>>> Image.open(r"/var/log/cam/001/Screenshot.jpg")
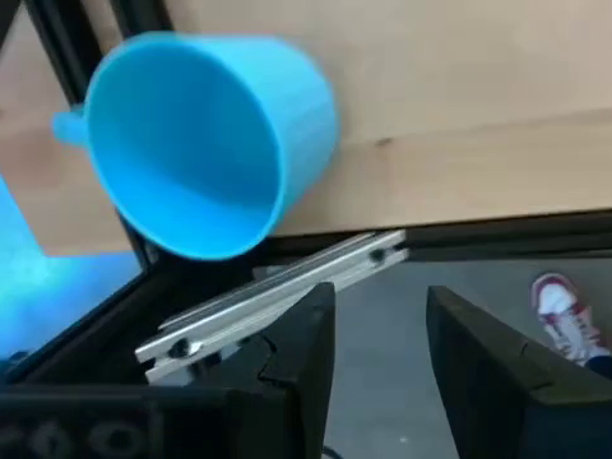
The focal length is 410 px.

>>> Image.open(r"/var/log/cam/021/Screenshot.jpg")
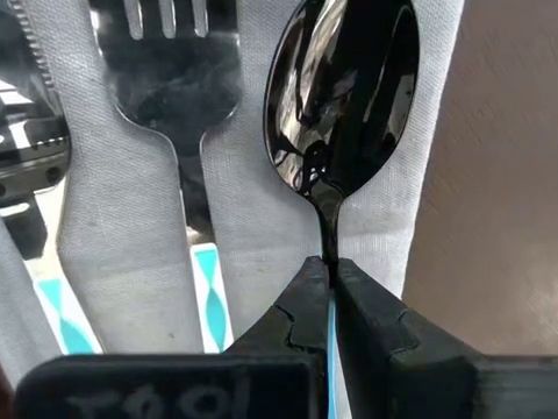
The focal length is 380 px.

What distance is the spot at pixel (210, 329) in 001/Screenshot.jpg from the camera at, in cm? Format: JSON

{"answer_cm": 22.0}

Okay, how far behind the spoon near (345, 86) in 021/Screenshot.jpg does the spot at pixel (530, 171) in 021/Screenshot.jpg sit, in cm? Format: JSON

{"answer_cm": 4.2}

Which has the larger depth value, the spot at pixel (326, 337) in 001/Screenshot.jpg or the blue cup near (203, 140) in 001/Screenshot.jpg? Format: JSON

{"answer": "blue cup near (203, 140) in 001/Screenshot.jpg"}

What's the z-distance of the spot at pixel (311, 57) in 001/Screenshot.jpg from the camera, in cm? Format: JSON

{"answer_cm": 22.0}

